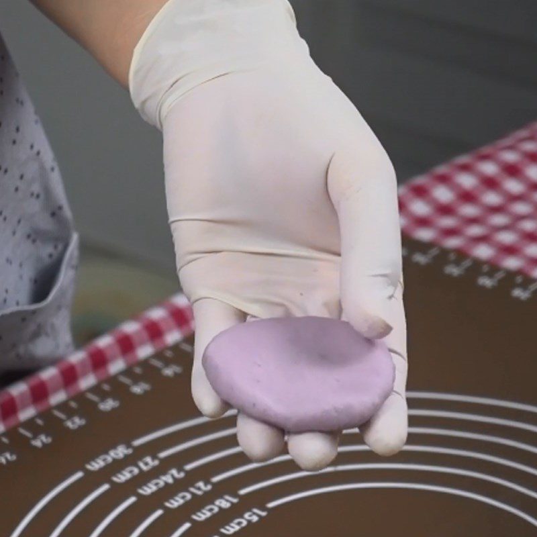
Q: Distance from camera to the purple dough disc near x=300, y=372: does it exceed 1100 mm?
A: No.
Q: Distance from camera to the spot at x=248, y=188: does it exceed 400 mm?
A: Yes.
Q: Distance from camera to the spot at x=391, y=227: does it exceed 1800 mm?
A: No.
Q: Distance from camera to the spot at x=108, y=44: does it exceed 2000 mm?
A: No.
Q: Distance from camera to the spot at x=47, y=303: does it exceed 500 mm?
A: Yes.
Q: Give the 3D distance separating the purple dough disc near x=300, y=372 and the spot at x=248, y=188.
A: 9.4 cm.
